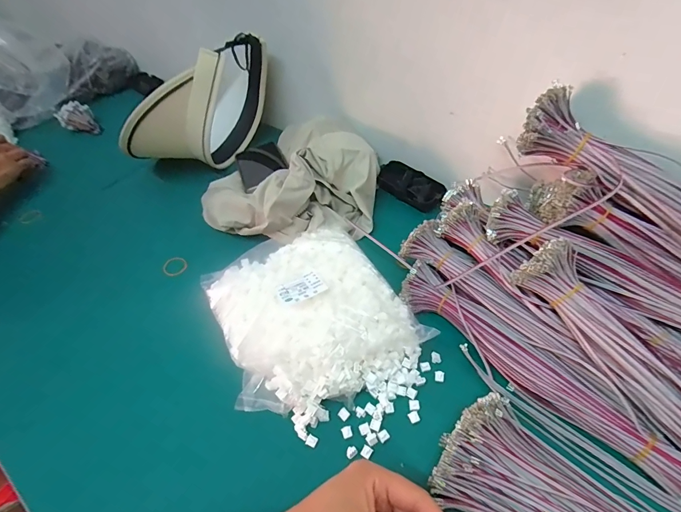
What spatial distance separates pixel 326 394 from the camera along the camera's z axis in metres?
0.368

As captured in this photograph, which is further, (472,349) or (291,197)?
(291,197)

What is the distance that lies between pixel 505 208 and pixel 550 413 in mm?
203

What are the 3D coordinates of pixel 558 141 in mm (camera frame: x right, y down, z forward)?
(210, -111, 367)

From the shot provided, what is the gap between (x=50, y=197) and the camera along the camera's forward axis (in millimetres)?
668

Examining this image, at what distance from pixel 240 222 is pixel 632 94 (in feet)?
1.497

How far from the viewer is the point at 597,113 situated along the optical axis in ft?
1.284

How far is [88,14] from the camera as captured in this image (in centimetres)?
86.4

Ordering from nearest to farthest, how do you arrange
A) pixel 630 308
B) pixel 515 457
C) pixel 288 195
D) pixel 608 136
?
pixel 515 457 → pixel 630 308 → pixel 608 136 → pixel 288 195

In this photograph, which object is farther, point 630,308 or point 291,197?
point 291,197

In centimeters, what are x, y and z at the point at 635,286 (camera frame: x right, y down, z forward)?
(27.2, 2.8, 35.0)

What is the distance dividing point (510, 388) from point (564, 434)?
5.7 cm

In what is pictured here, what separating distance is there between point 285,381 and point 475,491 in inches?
7.53

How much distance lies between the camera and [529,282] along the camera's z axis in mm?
358

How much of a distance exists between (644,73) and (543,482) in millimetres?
375

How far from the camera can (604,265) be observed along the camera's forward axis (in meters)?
0.360

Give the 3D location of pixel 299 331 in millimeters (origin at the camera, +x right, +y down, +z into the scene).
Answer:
(-42, 77, 391)

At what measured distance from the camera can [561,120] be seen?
37.1 cm

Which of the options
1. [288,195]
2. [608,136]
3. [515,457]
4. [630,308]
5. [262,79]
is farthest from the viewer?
[262,79]

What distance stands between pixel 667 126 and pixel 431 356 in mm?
318

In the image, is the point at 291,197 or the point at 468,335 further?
the point at 291,197

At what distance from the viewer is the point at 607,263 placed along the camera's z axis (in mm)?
358

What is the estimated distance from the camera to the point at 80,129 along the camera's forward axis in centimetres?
78.8
